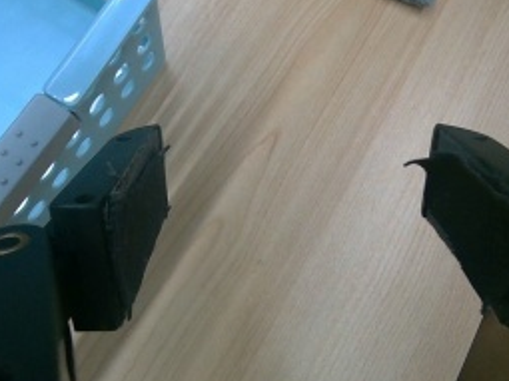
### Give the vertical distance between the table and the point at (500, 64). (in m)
0.000 m.

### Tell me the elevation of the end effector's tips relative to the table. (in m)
0.094 m.

